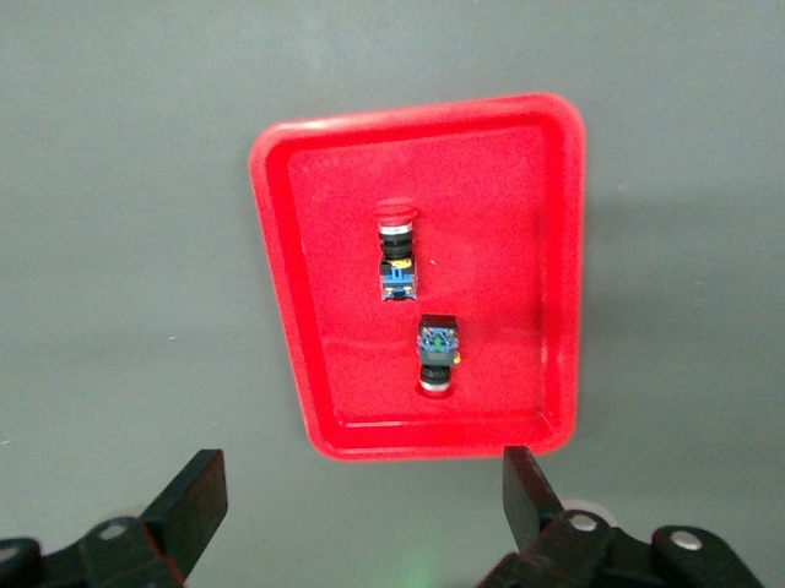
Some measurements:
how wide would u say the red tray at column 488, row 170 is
roughly 26.7 centimeters
